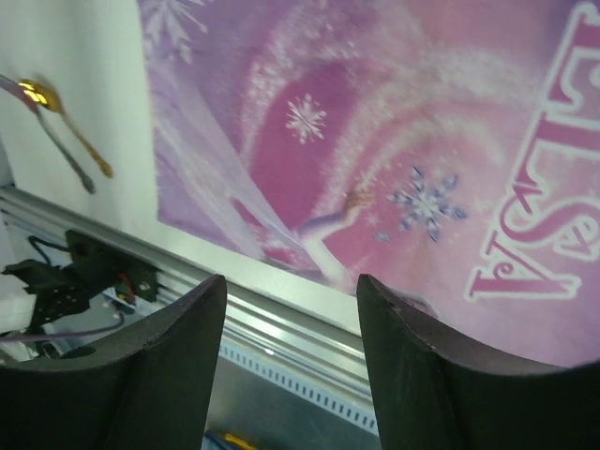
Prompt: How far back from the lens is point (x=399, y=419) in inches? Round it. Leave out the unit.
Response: 4

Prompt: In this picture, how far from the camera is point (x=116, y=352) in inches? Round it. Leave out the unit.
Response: 3

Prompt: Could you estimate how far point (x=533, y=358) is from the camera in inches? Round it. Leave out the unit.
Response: 13

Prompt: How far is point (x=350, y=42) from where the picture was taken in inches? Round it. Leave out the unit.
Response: 11

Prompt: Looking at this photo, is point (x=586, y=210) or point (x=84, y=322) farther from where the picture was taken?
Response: point (x=84, y=322)

